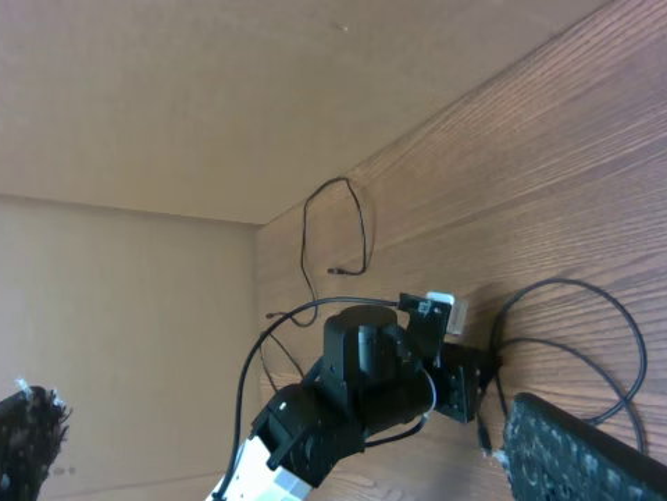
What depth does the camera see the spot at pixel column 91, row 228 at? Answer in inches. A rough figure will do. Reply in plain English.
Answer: Measured from the camera, the spot at pixel column 91, row 228 is 40 inches away.
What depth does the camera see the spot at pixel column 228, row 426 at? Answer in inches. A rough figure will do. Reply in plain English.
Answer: Measured from the camera, the spot at pixel column 228, row 426 is 43 inches away.
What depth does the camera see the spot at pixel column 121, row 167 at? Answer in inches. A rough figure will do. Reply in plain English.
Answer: Measured from the camera, the spot at pixel column 121, row 167 is 31 inches away.
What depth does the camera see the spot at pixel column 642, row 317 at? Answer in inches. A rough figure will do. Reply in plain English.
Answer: Measured from the camera, the spot at pixel column 642, row 317 is 17 inches away.
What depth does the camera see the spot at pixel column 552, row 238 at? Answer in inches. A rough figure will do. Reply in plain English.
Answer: Measured from the camera, the spot at pixel column 552, row 238 is 20 inches away.
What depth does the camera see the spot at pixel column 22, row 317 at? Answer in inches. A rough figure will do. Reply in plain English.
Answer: Measured from the camera, the spot at pixel column 22, row 317 is 35 inches away.
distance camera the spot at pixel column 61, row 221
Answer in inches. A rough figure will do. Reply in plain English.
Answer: In camera coordinates, the spot at pixel column 61, row 221 has a depth of 38 inches.
